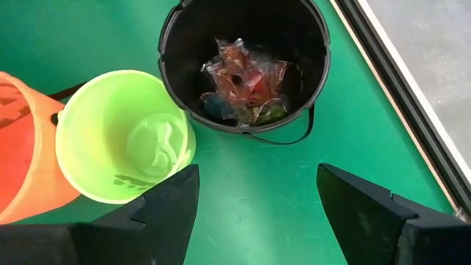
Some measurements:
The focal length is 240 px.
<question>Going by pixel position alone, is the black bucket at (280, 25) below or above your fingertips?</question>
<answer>above</answer>
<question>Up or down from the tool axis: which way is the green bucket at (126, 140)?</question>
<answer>down</answer>
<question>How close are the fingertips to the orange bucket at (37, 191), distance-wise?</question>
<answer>around 26.3 cm</answer>
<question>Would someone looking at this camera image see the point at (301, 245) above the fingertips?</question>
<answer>nope</answer>
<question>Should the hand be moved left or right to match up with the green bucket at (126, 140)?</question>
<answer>left</answer>
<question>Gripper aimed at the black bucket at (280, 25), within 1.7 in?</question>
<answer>nope</answer>
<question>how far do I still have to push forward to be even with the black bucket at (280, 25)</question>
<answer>around 24.1 cm</answer>
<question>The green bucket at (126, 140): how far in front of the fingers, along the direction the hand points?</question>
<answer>around 24.3 cm</answer>
